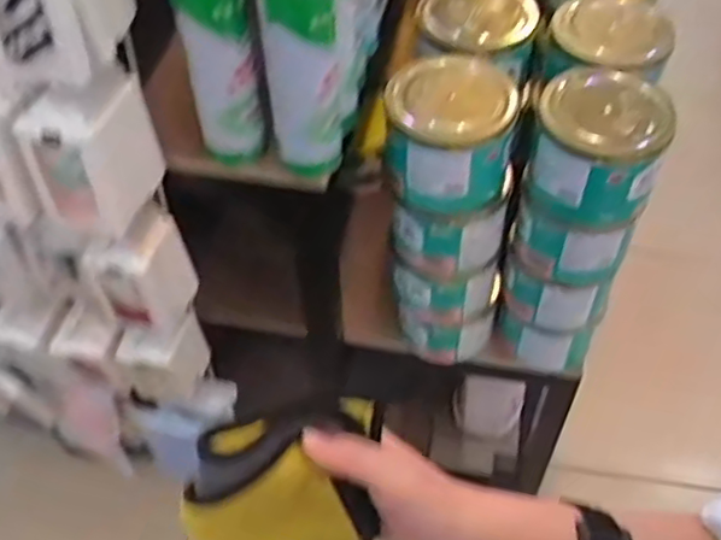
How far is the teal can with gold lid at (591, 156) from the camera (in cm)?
82.6
